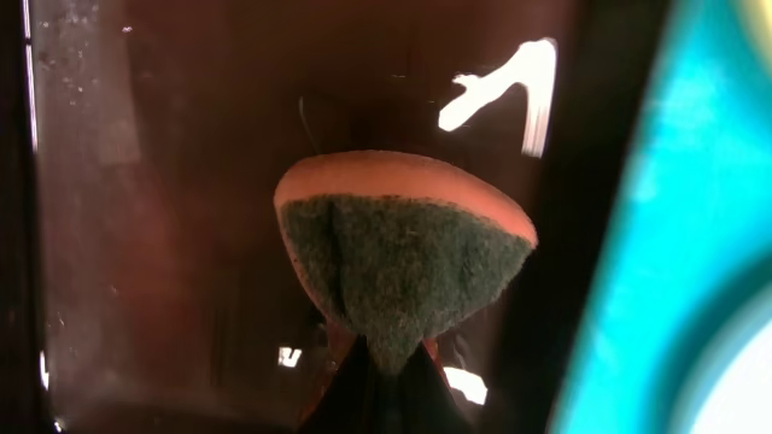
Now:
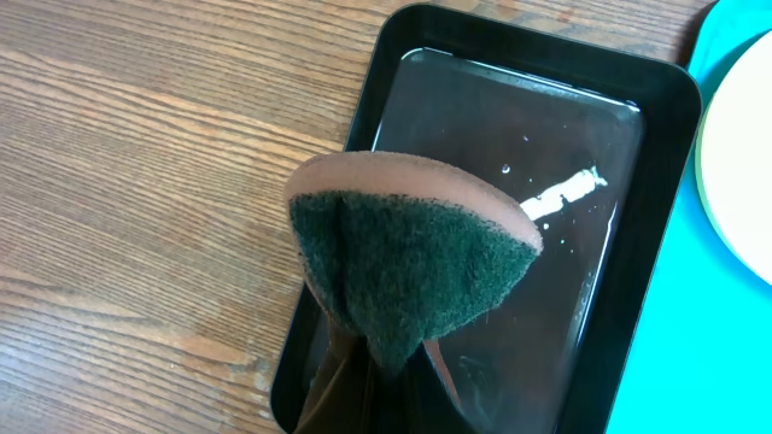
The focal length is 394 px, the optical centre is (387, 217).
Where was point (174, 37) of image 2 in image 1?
out of view
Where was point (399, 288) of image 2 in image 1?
moved
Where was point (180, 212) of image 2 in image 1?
out of view
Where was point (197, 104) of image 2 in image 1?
out of view
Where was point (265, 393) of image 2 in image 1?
out of view
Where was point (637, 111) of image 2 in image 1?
out of view
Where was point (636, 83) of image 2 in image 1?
out of view
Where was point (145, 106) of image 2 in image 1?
out of view
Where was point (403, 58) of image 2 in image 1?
out of view
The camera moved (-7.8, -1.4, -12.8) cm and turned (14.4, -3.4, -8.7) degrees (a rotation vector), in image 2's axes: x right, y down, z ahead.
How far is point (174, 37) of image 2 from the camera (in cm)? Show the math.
Match in image 1: out of view, so can't triangulate
Estimated depth ≈ 29.2 cm
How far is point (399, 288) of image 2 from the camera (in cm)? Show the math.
Match in image 1: it moved, so can't triangulate
Estimated depth ≈ 7.8 cm
